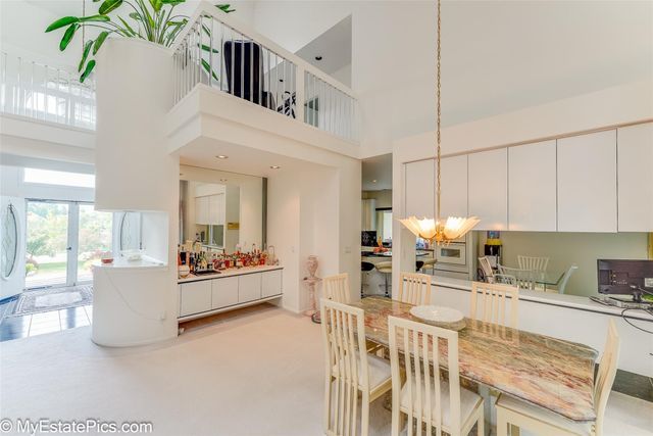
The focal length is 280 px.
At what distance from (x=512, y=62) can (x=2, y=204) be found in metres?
8.91

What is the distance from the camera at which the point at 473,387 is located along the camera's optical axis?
2.38m

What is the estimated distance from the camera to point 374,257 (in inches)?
251

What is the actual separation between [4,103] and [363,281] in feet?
23.4

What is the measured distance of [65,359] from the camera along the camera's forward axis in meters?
3.11

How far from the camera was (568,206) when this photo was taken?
2.82m

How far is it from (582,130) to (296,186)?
12.3 ft

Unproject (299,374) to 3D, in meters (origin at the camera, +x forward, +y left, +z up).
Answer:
(2.86, 0.28, -1.62)

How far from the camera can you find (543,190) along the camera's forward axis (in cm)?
297

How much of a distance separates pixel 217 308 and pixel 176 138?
2.48 meters

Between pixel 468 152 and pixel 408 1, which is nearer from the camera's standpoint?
pixel 468 152

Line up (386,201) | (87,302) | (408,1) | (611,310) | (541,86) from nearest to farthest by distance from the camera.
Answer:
1. (611,310)
2. (541,86)
3. (408,1)
4. (87,302)
5. (386,201)

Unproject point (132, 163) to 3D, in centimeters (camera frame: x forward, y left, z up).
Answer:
(351, 247, 69)

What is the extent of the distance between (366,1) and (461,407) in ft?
19.9

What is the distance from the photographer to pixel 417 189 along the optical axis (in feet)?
12.8

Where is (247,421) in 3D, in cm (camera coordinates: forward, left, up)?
(218, 63, -161)

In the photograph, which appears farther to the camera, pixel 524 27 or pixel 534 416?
pixel 524 27

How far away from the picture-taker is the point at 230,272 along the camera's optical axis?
441 centimetres

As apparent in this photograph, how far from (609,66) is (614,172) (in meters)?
1.32

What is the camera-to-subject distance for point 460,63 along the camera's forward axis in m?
4.04

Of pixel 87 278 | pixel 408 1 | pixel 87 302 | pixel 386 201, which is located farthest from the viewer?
pixel 386 201

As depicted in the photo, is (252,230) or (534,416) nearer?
(534,416)

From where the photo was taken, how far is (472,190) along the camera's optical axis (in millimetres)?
3457
